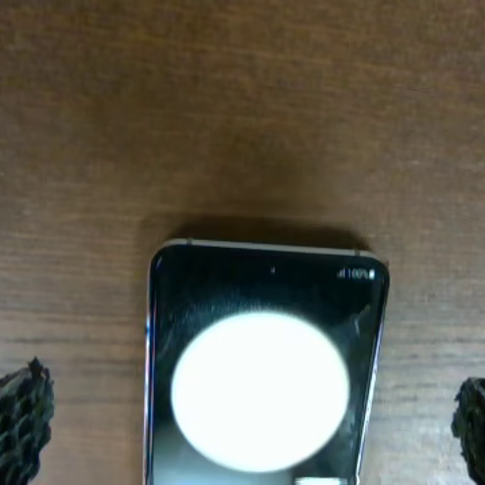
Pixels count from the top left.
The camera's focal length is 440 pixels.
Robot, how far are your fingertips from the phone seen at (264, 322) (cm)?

3.9cm.

